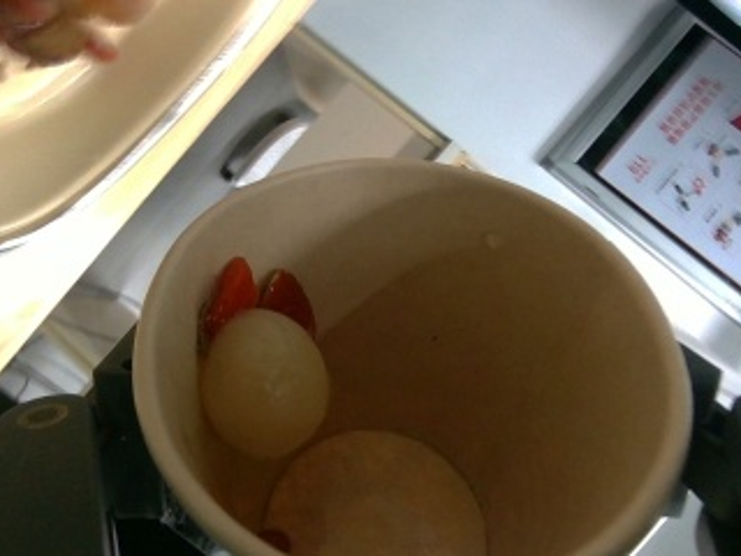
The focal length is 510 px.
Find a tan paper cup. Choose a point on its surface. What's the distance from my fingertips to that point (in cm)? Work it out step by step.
Where the fingertips would meet: pixel (376, 307), depth ≈ 11.2 cm
Tan paper cup: pixel (496, 341), depth ≈ 11.5 cm
Forward = object depth − fingertip depth = 11.5 − 11.2 = 0.3 cm
Right of the fingertips ≈ 2.8 cm
Down from the fingertips ≈ 0.8 cm
Distance = √(forward² + right² + down²) = √(0.3² + 2.8² + 0.8²) = 2.9 cm
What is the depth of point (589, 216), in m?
1.380
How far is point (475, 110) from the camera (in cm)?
141.6
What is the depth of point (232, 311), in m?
0.091
